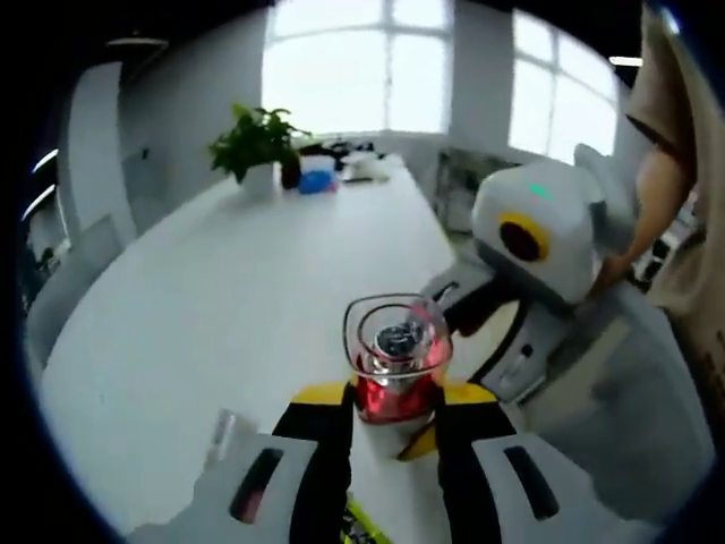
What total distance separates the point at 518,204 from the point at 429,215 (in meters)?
0.53

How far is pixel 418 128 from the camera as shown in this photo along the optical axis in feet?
6.11

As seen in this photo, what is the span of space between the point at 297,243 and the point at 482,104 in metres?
2.17

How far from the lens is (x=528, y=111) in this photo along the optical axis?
164.6cm

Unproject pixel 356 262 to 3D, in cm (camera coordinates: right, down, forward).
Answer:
(-5.2, -2.9, 42.1)

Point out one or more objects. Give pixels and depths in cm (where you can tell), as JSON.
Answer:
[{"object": "small clear bottle", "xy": [221, 436]}, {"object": "white table", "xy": [227, 295], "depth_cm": 33.9}, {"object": "pump bottle", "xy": [394, 363], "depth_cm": 8.8}, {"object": "grey chair", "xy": [634, 408]}, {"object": "potted plant", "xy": [255, 142], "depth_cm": 62.9}]

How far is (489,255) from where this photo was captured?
0.442 feet

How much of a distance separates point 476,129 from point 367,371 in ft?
7.70

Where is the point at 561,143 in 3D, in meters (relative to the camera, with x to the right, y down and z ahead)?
(1.927, -1.487, 1.796)

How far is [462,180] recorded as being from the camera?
6.324ft

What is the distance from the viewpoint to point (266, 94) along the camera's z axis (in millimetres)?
1467

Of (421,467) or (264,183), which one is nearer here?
(421,467)

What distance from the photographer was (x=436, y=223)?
0.56 m

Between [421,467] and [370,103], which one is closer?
[421,467]

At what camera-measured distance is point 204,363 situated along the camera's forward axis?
232mm

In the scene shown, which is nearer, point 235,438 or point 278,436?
point 278,436

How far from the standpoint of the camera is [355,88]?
1579 millimetres

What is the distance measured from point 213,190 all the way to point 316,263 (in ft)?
3.46
